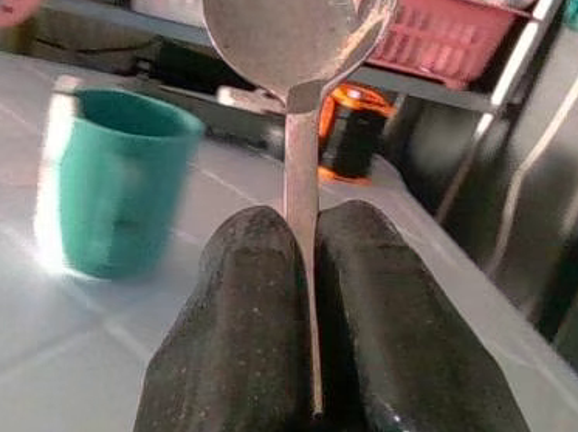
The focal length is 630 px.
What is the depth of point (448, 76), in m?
0.88
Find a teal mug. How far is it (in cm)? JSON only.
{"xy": [113, 202], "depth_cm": 32.3}
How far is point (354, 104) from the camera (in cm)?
62.8
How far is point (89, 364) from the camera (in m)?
0.29
